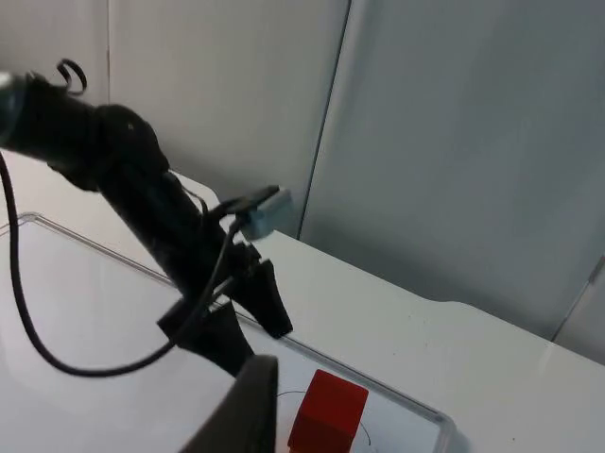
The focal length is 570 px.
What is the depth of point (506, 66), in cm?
65.6
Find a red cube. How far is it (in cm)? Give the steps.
Location: (328, 415)
Endpoints: (300, 408), (357, 429)
Size in pixels = √((357 - 300)² + (429 - 408)²) = 61 px
Real size ≈ 4.8 cm
Depth = focal length × real size / size in pixels = 570 × 4.8 / 61 = 44.9 cm
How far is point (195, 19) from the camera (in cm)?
82.6
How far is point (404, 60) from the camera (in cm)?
70.8
